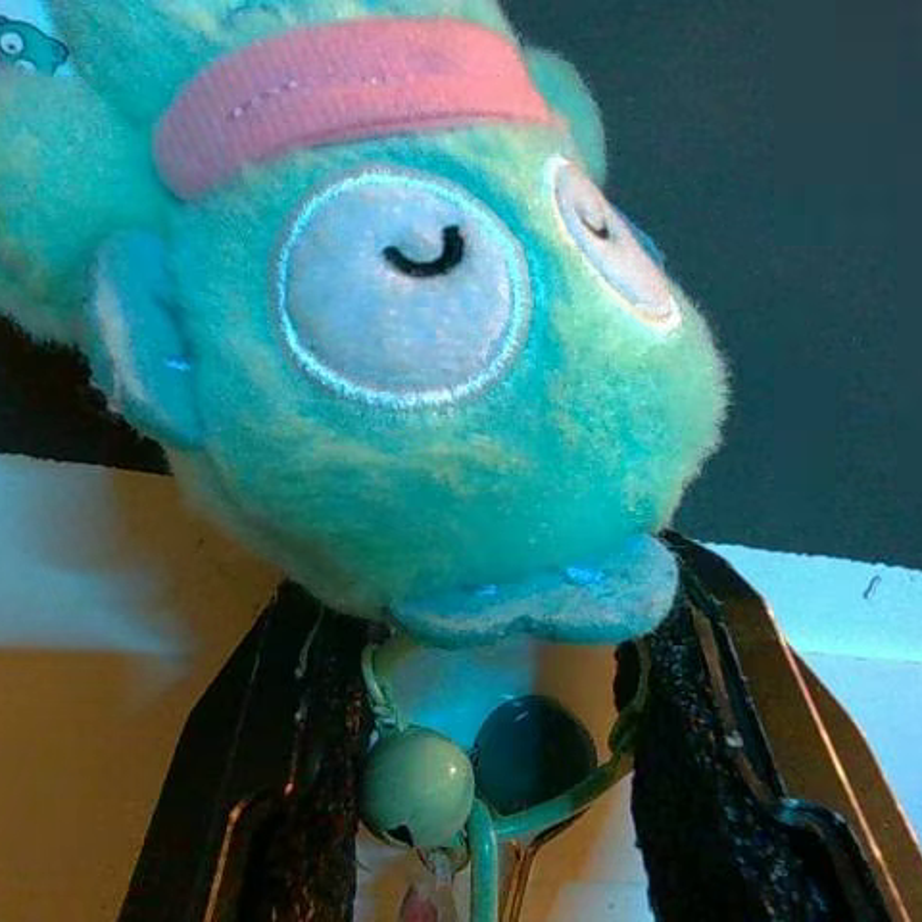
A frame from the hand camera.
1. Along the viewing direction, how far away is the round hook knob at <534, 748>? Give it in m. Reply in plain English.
The distance from the camera to the round hook knob at <534, 748> is 0.105 metres.
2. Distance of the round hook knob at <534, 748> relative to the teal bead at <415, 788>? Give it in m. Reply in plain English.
The real-world distance between the teal bead at <415, 788> and the round hook knob at <534, 748> is approximately 0.023 metres.
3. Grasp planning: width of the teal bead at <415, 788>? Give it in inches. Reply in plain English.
The teal bead at <415, 788> is approximately 0.5 inches in width.
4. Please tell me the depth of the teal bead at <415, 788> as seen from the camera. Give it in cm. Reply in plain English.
The teal bead at <415, 788> sits 8.8 centimetres from the camera.
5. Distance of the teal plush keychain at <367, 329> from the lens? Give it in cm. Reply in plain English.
The camera is separated from the teal plush keychain at <367, 329> by 6.8 centimetres.
